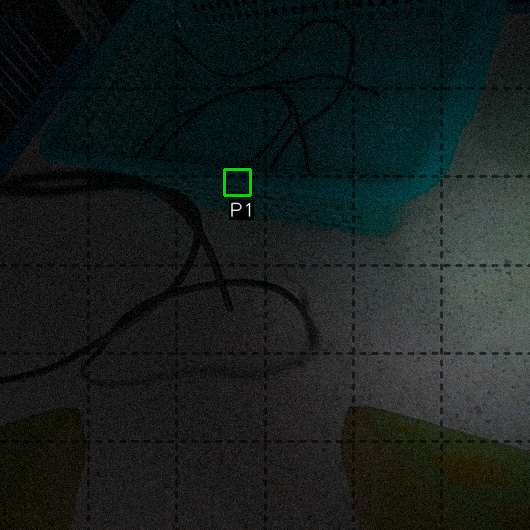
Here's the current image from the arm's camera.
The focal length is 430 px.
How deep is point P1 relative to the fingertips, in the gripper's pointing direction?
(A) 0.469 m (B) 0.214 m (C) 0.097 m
(B)
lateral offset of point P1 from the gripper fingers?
0.019 m to the right
